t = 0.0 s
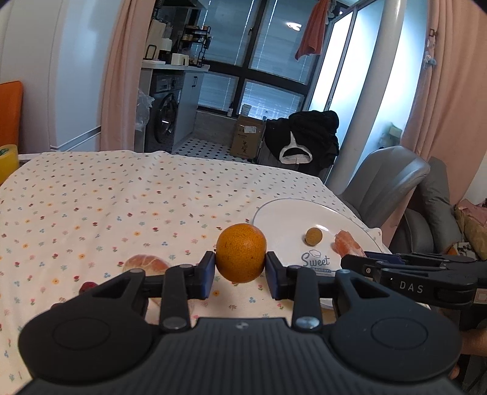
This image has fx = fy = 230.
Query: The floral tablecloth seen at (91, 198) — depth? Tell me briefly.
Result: Roughly 28.9 cm from the viewpoint.
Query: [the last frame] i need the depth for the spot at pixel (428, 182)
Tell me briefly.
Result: I'd estimate 104.9 cm.
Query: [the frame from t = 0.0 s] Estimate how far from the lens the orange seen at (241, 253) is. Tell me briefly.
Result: Looks like 14.2 cm.
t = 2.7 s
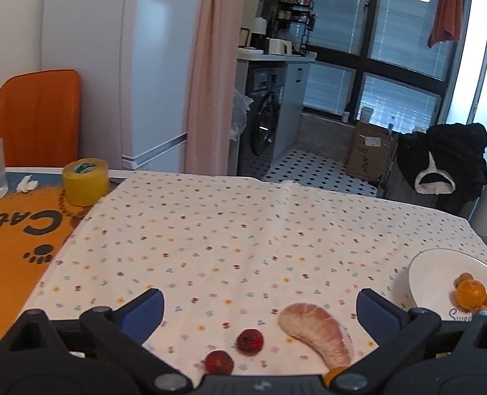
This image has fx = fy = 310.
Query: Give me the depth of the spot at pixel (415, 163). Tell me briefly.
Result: About 112.2 cm from the camera.
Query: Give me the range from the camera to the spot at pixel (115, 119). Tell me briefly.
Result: 91.7 cm from the camera.
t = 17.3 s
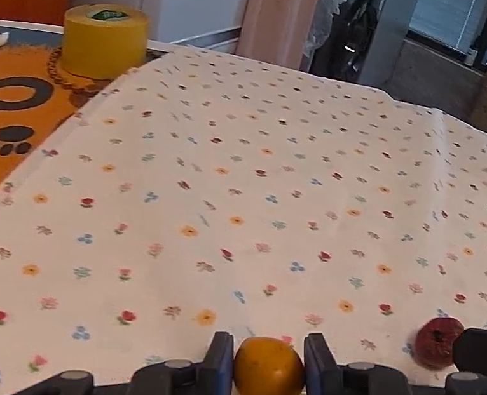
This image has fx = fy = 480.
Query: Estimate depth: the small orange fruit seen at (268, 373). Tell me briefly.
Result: It's roughly 12.5 cm from the lens.
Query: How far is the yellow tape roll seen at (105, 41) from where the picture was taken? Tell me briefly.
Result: 37.8 cm or so.
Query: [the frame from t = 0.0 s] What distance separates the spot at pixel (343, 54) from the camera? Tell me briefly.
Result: The depth is 147.2 cm.
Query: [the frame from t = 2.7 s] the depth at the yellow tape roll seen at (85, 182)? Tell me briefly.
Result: 43.1 cm or so.
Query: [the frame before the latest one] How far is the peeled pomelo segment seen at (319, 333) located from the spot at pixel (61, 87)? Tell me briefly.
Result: Roughly 103.8 cm.
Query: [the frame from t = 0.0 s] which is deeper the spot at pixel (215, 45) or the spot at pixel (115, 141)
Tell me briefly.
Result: The spot at pixel (215, 45), by depth.
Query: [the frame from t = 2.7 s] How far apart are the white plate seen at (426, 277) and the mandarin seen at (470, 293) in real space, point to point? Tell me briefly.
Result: Close to 6.6 cm.
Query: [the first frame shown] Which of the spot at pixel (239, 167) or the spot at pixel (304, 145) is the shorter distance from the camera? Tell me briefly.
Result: Pretty sure it's the spot at pixel (239, 167).
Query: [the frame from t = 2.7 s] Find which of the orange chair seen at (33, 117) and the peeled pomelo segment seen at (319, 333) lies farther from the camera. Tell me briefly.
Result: The orange chair is the farther one.
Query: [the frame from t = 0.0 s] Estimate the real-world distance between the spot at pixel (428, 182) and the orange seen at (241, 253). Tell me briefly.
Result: I'd say 148.1 cm.
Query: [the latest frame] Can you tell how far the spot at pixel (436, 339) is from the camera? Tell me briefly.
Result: 19.9 cm from the camera.
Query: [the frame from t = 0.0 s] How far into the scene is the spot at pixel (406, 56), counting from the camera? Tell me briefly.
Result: 82.8 cm from the camera.
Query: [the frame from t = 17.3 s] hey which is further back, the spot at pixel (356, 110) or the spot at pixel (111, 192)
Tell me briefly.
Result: The spot at pixel (356, 110) lies farther out.
